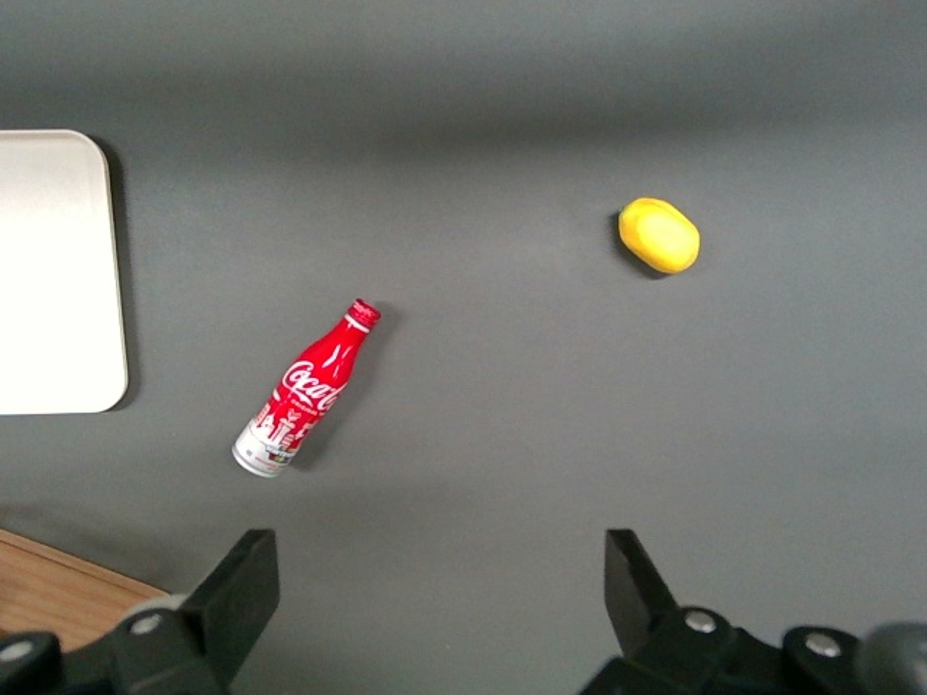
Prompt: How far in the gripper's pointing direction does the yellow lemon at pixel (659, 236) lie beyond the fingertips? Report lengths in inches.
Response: About 14.7 inches

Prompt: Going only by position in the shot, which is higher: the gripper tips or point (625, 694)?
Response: The gripper tips

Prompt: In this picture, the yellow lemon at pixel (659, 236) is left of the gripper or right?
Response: Right

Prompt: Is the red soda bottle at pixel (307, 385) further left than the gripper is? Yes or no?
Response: Yes

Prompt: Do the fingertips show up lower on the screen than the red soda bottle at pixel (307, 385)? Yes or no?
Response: Yes

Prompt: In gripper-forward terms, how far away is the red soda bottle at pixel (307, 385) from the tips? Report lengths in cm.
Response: About 36.1 centimeters

